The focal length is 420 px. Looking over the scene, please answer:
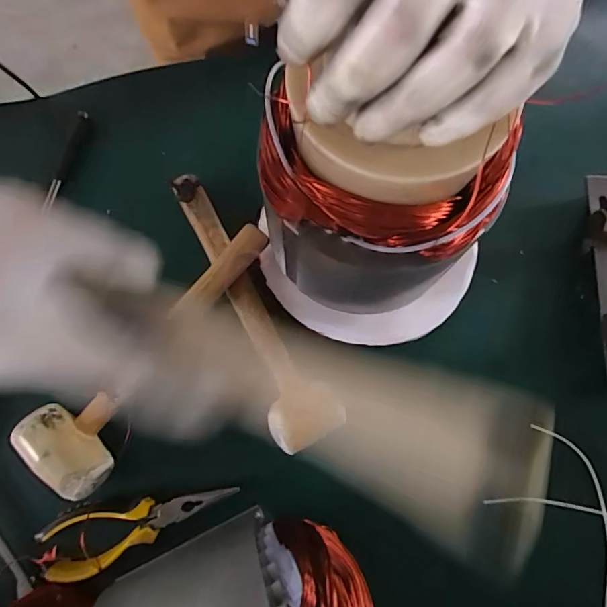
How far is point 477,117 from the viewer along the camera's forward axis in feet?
0.50

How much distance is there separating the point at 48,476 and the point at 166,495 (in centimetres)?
8.8

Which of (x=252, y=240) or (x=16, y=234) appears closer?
(x=16, y=234)

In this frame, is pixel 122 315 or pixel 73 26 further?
pixel 73 26

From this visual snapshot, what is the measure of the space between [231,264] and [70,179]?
213mm

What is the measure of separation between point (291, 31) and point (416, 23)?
2.03 inches

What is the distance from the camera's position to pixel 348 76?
5.78 inches

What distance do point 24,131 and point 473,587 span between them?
71.3 cm

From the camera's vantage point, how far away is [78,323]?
161mm

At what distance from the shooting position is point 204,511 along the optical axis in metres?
0.33

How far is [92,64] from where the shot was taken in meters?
1.43

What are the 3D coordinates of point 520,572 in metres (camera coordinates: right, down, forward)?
(0.245, 0.303, 0.474)

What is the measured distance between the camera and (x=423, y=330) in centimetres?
36.5

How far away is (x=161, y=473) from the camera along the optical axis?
34.4cm

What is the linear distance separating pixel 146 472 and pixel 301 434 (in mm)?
134

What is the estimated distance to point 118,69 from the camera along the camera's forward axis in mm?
1428

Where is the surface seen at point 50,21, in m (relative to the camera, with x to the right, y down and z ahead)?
(-0.871, -0.971, 1.449)

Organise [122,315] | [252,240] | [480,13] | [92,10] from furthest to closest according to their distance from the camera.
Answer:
[92,10] → [252,240] → [122,315] → [480,13]

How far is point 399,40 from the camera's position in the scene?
0.430 ft

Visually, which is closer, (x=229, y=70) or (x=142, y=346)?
(x=142, y=346)

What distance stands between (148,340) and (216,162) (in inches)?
16.00

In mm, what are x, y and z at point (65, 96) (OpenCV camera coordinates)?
(-253, -220, 446)

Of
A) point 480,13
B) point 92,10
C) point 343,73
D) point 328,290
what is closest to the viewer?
point 480,13
